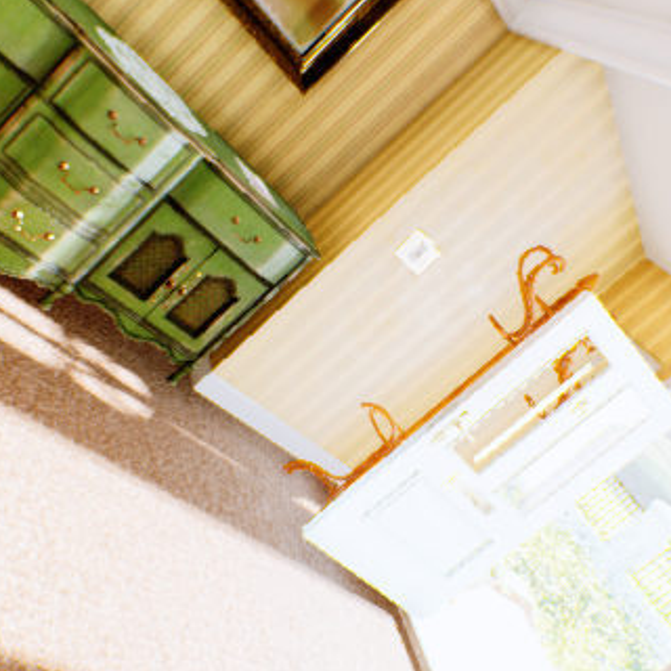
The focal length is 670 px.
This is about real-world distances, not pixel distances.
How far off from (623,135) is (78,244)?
10.6ft

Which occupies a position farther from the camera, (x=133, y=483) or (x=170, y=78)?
(x=170, y=78)

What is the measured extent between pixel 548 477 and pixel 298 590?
1.72 m

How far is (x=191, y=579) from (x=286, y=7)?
311 centimetres

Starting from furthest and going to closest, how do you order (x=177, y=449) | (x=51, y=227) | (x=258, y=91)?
(x=258, y=91) → (x=177, y=449) → (x=51, y=227)

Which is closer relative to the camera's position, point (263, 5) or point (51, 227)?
point (51, 227)

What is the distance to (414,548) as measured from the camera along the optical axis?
408 centimetres

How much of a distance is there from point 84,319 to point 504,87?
278 centimetres

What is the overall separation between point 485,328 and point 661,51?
2109 millimetres

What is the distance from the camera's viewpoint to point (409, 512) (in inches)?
154

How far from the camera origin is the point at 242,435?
4392 millimetres

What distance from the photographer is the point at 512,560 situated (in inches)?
315

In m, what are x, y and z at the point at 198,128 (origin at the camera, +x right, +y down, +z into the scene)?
(-0.71, -1.09, 3.59)

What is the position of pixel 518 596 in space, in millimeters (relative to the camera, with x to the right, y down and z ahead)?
(1824, 2580, 6505)

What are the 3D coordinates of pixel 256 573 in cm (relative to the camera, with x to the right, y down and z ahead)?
(-38, 119, 336)

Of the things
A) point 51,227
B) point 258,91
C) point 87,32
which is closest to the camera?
point 87,32

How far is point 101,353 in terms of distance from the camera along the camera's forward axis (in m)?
3.73

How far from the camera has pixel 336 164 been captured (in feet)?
14.7

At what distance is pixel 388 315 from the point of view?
441 centimetres

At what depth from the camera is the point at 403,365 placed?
4673 mm

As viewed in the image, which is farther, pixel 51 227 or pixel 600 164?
pixel 600 164

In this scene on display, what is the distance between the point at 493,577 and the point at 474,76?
11.6 ft

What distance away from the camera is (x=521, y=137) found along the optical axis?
13.0 ft
